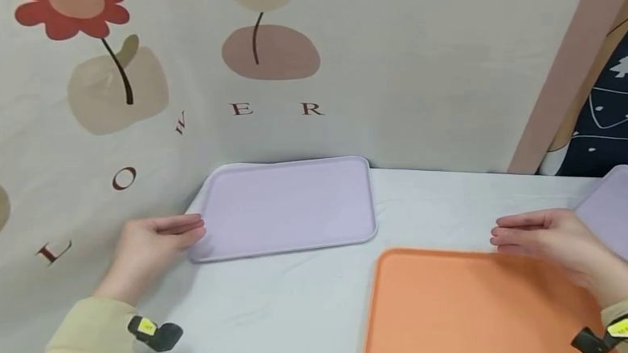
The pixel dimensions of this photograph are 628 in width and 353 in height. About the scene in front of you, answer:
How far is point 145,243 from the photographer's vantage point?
0.54 m

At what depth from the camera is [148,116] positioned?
591 mm

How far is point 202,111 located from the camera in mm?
687

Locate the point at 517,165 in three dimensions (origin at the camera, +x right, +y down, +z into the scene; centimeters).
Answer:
(37.4, -1.9, 64.8)

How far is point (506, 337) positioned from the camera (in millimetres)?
453

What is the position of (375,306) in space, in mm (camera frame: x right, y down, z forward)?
(84, 193, 521)

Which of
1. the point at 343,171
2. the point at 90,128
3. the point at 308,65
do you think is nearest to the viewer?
the point at 90,128

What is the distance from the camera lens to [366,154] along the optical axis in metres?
0.72

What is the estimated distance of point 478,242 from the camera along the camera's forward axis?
56.6cm

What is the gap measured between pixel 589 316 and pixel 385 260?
283mm

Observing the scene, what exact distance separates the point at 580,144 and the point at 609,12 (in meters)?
0.29

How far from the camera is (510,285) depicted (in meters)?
0.50

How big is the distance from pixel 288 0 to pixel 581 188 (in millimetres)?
589

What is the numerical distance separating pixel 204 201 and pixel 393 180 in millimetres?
340

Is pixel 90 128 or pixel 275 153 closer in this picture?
pixel 90 128

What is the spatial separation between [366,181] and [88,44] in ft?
1.49

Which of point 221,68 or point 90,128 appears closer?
point 90,128

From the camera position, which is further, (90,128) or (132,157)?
(132,157)

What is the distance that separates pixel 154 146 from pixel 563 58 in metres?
0.61

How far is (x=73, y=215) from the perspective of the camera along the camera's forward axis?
0.52 metres

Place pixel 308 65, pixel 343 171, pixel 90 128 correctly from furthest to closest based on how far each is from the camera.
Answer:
pixel 343 171
pixel 308 65
pixel 90 128

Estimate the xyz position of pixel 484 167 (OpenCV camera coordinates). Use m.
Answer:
(0.320, -0.017, 0.672)

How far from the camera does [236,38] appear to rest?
1.880 ft
